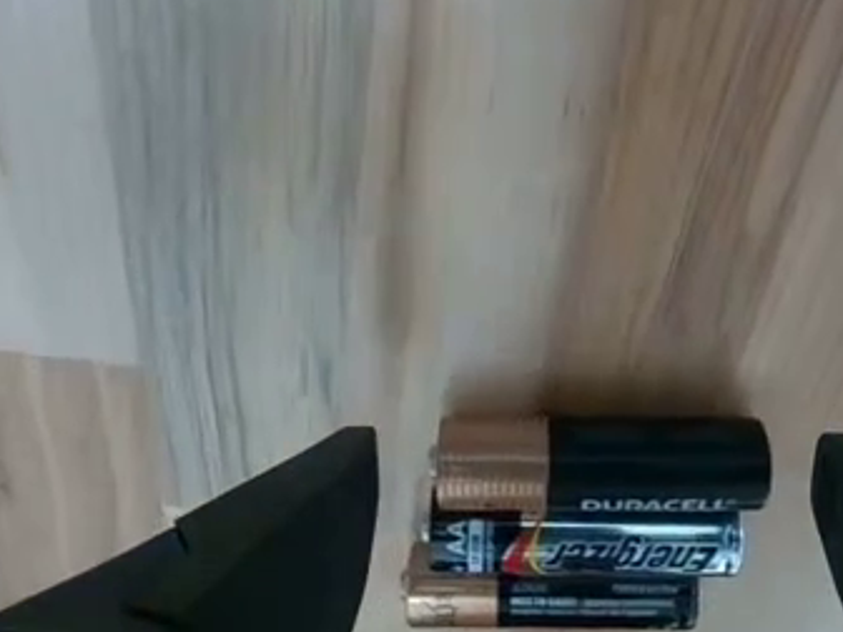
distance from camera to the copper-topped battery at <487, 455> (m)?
I'd say 0.117 metres.
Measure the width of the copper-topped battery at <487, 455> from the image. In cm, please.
Somewhere near 1.6 centimetres.
